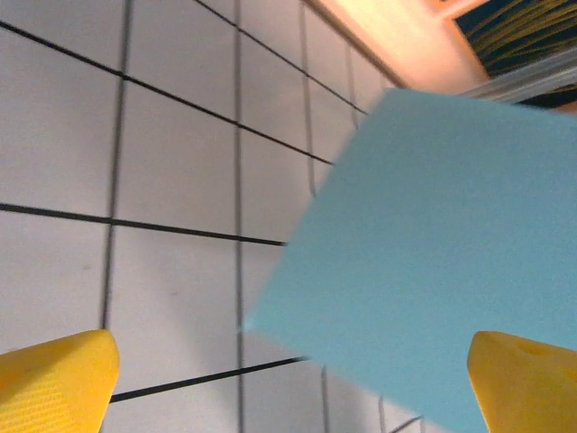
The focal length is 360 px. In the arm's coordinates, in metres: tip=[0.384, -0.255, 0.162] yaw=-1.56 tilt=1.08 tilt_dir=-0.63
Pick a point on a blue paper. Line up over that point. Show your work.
Blue paper: pixel (435, 238)
Going straight down, the gripper lands at: (79, 342)
Error right in the image ≈ 0.117 m
Error up in the image ≈ 0.055 m
Image right, in the arm's axes = (cos(yaw), sin(yaw)) = (cos(-1.56), sin(-1.56)) = (0.011, -1.000)
Image up, in the arm's axes = (-sin(yaw), cos(yaw)) = (1.000, 0.011)
Move = error right × image right + error up × image up = 0.117 × (0.011, -1.000) + 0.055 × (1.000, 0.011) = (0.056, -0.116) m
Goal = tip + move = (0.384, -0.255) + (0.056, -0.116) = (0.440, -0.371) m
Distance to move = √(0.056² + (-0.116)²) = 0.129 m
Lined up before the move (within 0.02 m)? 0.129 ≥ 0.02, so no
